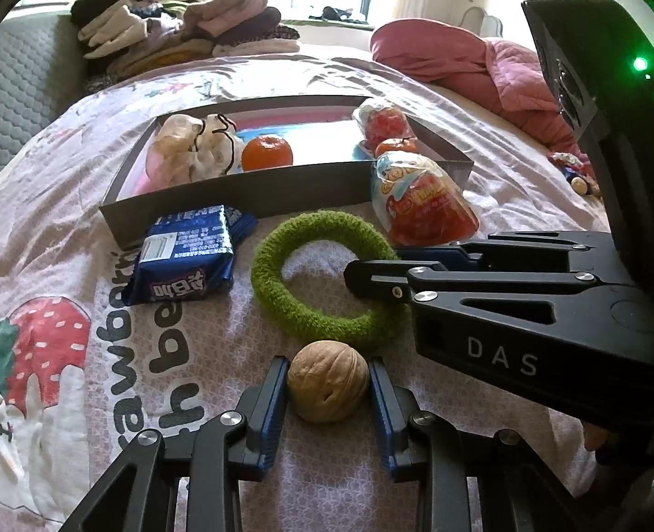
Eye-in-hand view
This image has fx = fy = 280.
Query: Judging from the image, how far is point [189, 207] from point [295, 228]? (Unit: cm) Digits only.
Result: 8.1
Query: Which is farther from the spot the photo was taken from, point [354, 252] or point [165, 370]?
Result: point [354, 252]
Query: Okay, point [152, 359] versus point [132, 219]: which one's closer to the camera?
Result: point [152, 359]
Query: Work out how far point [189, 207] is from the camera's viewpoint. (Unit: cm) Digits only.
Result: 16.7
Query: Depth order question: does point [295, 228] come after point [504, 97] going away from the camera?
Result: No.
